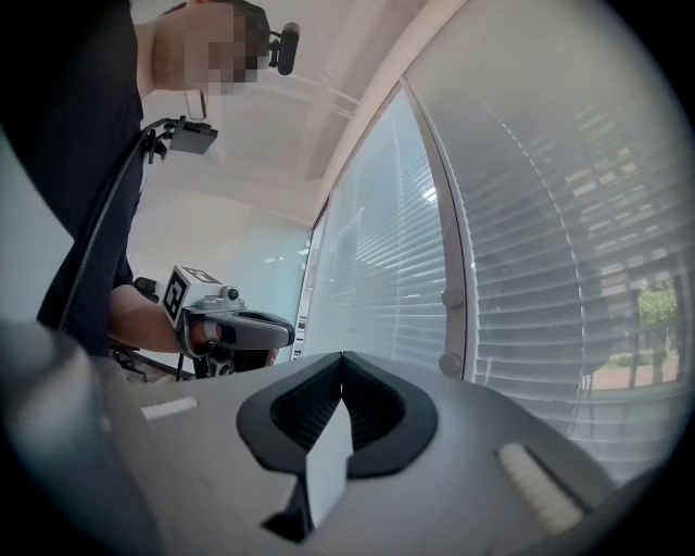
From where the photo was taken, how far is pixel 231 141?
165.9cm

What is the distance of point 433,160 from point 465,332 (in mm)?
366

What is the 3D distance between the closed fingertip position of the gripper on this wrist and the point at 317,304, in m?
0.890

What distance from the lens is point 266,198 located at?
189.5 cm

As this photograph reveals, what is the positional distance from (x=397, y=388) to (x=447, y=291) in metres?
0.223

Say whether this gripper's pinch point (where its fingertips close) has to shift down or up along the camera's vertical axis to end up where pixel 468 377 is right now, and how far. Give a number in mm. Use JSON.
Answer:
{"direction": "down", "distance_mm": 89}

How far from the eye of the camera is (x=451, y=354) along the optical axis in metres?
0.201

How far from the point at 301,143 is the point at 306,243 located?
4.402 ft

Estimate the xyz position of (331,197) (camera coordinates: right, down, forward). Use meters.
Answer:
(-0.105, -0.623, 1.302)

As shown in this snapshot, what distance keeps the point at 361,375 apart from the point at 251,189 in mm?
2417

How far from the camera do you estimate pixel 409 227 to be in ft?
1.267

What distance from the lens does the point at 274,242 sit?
5.861ft

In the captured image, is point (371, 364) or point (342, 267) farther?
point (342, 267)

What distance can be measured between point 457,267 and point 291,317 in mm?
1761

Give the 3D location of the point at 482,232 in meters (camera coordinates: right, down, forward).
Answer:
(0.205, -0.058, 0.199)

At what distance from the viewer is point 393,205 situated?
471 mm

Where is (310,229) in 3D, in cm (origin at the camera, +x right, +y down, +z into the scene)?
(-42.9, -52.7, 200.3)

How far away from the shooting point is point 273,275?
1.725 meters

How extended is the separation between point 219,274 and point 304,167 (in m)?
1.809

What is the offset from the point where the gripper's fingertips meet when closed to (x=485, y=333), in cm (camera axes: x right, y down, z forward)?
(19.1, 2.8, 6.2)

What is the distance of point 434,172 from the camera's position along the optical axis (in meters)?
0.306

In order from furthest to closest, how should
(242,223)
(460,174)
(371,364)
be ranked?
(242,223) > (460,174) > (371,364)

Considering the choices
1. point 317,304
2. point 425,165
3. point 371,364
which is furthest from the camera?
point 317,304

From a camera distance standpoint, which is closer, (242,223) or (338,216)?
(338,216)

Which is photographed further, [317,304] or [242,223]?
[242,223]

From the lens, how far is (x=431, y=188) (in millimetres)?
323

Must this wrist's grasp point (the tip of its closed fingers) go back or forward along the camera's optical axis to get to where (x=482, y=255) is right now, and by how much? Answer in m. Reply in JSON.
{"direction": "forward", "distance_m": 0.090}
